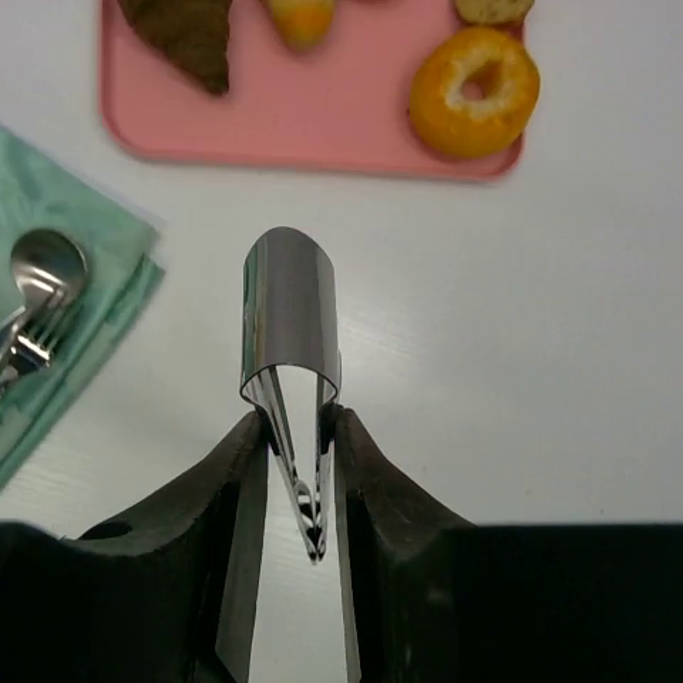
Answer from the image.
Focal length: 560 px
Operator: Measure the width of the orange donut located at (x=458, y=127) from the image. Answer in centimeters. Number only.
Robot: 8.4
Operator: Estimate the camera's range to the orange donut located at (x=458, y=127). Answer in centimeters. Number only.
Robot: 38.4
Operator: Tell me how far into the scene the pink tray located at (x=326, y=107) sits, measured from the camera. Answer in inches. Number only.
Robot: 15.6
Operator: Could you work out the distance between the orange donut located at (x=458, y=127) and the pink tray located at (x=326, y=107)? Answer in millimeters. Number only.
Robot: 93
